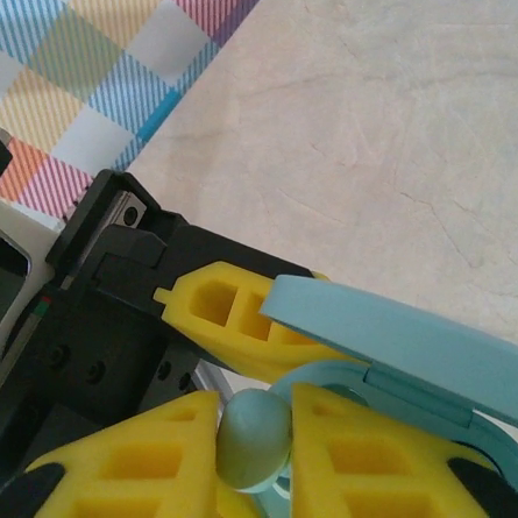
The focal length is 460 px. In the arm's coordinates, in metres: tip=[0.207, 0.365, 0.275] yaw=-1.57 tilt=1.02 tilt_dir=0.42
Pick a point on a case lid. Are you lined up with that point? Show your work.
Case lid: at (439, 353)
Spot straight below the gripper: (253, 412)
Gap right in the picture ≈ 0.041 m
Gap up in the picture ≈ 0.005 m
Picture right, in the arm's axes = (cos(yaw), sin(yaw)) = (cos(-1.57), sin(-1.57)) = (0.001, -1.000)
Picture up, in the arm's axes = (-sin(yaw), cos(yaw)) = (1.000, 0.001)
Move = gap right × picture right + gap up × picture up = 0.041 × (0.001, -1.000) + 0.005 × (1.000, 0.001) = (0.005, -0.041) m
Target = tip + move = (0.207, 0.365) + (0.005, -0.041) = (0.212, 0.324) m
Distance to move = √(0.005² + (-0.041)²) = 0.041 m
Lined up (within 0.02 m)? 0.041 ≥ 0.02, so no
